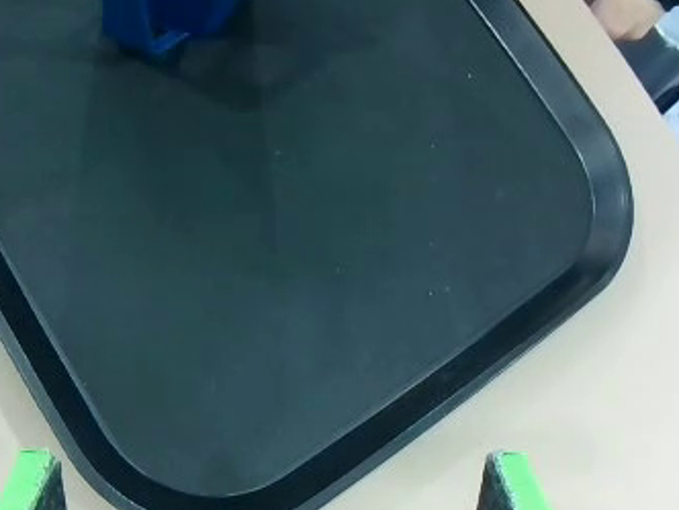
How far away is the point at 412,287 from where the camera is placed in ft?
0.926

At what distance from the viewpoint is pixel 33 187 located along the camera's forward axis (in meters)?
0.247

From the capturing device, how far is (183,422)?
241 mm

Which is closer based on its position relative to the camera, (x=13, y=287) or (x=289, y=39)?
(x=13, y=287)

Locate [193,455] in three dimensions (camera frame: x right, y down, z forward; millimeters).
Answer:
(-49, 68, 239)

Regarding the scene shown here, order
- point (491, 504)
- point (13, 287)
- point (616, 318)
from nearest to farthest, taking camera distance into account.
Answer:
1. point (491, 504)
2. point (13, 287)
3. point (616, 318)

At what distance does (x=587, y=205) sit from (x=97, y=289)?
215 mm

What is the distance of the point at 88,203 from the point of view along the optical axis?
0.252 meters

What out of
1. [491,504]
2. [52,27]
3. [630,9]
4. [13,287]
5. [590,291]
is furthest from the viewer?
[630,9]

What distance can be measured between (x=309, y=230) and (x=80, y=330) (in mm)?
92

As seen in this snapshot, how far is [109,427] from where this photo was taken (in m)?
0.233

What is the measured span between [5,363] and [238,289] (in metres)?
0.087

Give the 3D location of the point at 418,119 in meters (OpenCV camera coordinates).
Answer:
(0.034, -0.057, 0.306)

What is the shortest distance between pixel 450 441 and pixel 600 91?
0.642 feet

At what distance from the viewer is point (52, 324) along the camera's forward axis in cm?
23.6

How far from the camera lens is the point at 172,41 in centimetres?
27.4

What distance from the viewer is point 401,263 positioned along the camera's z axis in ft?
0.932

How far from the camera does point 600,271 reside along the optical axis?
30.4 cm

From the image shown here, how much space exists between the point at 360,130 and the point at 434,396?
110 mm

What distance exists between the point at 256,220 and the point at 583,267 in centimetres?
14.3

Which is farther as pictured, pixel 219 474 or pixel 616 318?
pixel 616 318

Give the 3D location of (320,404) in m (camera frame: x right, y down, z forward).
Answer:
(-0.006, 0.053, 0.258)
